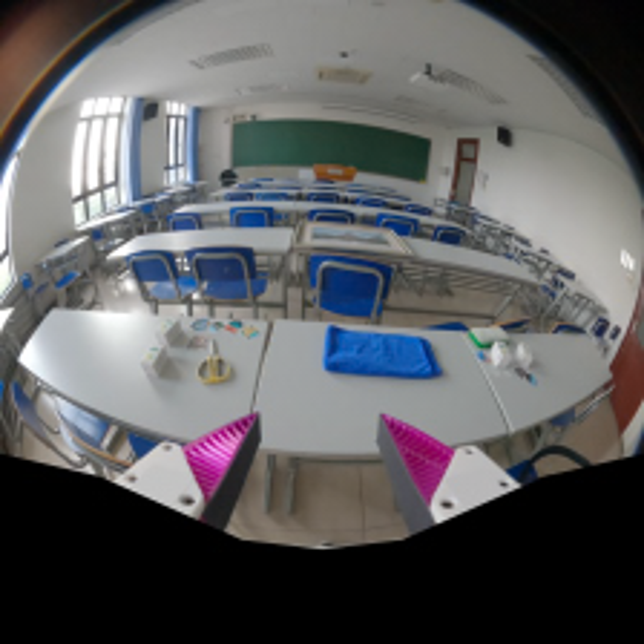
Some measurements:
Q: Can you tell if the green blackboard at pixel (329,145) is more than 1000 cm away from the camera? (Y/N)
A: N
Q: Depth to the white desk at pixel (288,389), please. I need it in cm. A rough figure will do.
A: 53 cm from the camera.
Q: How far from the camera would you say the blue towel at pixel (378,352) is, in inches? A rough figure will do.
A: Its depth is about 24 in.
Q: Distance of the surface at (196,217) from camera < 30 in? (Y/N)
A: N
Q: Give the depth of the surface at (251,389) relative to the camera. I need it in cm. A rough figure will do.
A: Looks like 52 cm.
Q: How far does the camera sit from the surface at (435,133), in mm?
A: About 5202 mm.
